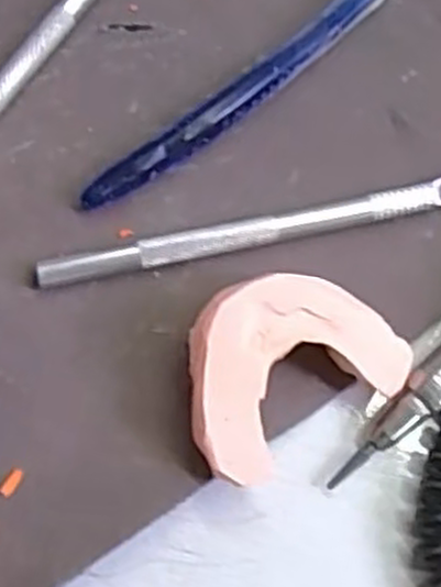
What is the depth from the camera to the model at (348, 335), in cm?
22.1
